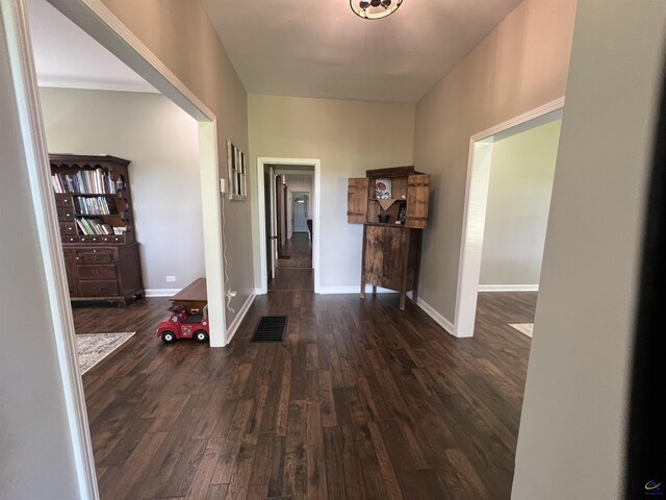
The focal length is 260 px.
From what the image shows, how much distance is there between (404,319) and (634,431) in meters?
2.92

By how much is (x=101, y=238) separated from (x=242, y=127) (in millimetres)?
2344

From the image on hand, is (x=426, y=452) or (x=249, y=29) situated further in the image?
(x=249, y=29)

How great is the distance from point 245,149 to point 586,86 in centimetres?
363

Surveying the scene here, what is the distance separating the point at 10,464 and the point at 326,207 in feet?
12.2

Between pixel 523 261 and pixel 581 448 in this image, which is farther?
pixel 523 261

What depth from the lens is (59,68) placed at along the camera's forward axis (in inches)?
119

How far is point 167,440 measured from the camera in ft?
5.21

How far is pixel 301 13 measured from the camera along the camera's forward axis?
213 cm

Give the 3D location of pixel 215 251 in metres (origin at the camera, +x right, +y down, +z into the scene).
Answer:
(-1.09, 0.01, 2.47)

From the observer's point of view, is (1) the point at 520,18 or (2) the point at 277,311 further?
(2) the point at 277,311

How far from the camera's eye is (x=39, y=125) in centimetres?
75

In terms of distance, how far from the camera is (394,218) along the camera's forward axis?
4.06 meters

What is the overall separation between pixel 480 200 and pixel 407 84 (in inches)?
72.4

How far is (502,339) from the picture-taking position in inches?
114

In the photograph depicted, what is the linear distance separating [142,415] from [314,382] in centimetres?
118

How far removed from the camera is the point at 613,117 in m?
0.58

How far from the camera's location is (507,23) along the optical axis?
215 centimetres

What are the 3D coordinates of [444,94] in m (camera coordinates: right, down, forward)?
(1.34, -1.86, 3.15)

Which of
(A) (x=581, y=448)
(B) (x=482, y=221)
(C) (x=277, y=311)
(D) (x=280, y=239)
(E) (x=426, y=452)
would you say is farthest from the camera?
(D) (x=280, y=239)

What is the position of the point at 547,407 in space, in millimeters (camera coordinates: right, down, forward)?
(607, 446, 747)

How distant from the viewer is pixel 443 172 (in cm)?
321

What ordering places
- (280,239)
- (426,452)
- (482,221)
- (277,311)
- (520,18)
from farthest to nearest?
(280,239) → (277,311) → (482,221) → (520,18) → (426,452)
